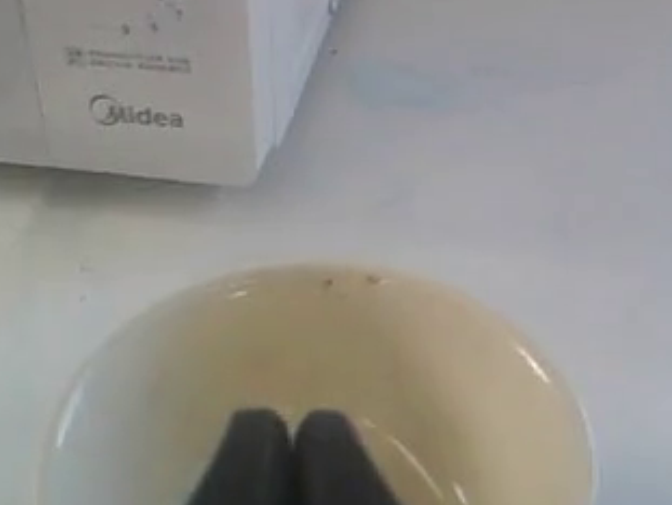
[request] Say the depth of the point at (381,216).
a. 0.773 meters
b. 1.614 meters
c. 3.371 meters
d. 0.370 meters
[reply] d.
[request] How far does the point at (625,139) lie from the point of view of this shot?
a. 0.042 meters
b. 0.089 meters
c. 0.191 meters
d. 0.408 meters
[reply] d.
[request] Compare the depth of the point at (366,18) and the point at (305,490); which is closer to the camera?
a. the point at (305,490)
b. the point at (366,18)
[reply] a.
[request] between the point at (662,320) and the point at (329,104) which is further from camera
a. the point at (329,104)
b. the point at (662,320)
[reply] a.
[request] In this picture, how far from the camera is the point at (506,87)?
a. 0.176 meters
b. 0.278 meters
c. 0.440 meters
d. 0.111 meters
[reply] c.
